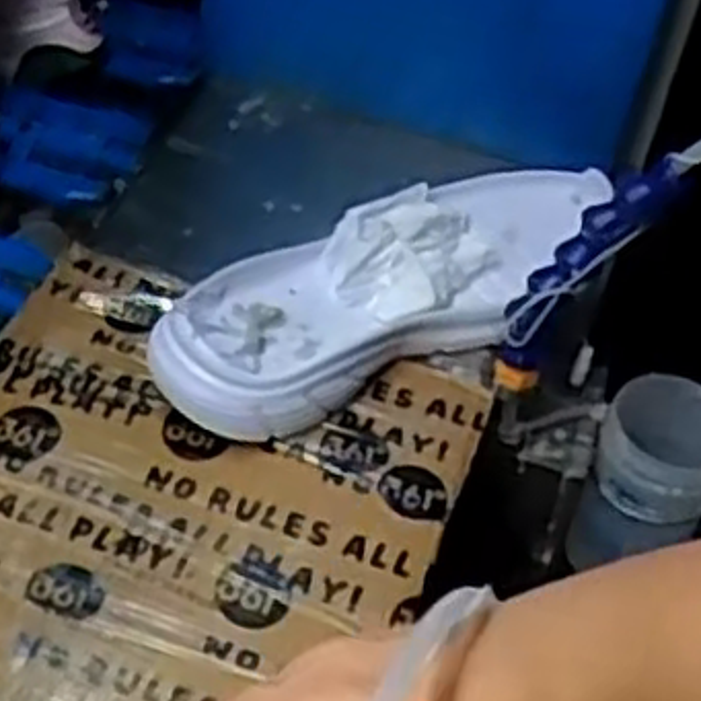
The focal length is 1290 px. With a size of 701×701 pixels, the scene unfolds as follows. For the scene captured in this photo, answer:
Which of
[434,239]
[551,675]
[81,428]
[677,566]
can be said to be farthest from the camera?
[434,239]

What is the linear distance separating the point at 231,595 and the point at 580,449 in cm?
25.1

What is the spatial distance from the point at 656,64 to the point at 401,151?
18.2cm

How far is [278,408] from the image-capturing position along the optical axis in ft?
2.036

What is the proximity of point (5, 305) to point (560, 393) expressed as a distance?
33.1cm

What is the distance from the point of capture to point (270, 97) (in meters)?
0.842

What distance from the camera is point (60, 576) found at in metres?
0.578

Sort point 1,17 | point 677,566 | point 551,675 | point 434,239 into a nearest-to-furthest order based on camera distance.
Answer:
point 551,675 → point 677,566 → point 434,239 → point 1,17

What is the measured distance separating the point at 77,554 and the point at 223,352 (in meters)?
0.119

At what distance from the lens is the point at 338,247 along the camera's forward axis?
2.288 ft

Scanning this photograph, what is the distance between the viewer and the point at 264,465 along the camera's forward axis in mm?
631

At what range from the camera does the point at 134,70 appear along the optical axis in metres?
0.905

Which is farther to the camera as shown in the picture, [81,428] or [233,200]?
[233,200]

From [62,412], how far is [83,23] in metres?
0.335

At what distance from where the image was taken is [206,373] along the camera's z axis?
60.7cm

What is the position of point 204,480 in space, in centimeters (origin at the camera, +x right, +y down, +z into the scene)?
(-7.0, 6.2, 62.5)

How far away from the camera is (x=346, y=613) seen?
587 mm

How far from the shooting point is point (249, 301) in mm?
678

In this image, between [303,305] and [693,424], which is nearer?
[303,305]

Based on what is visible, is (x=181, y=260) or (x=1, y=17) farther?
(x=1, y=17)

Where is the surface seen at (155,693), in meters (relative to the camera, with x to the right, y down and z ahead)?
(-0.081, 0.141, 0.550)

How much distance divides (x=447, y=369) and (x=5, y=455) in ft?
0.765

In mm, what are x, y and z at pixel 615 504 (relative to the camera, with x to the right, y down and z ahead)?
(149, 86, 753)
